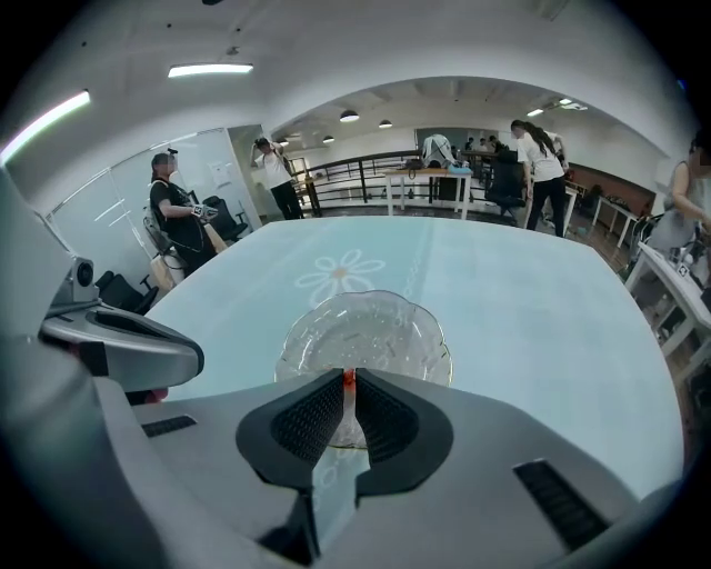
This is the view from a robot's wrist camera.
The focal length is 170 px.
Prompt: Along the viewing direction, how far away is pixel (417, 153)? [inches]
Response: I'd estimate 86.0 in.

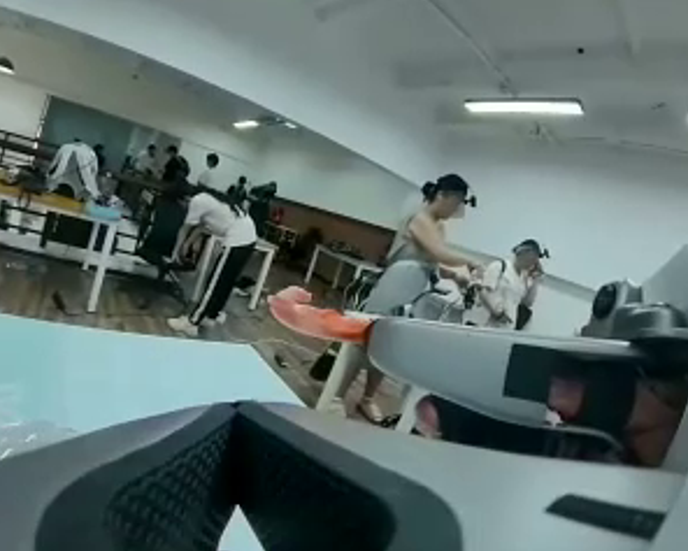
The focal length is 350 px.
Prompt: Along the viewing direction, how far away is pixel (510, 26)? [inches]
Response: I'd estimate 114.9 in.

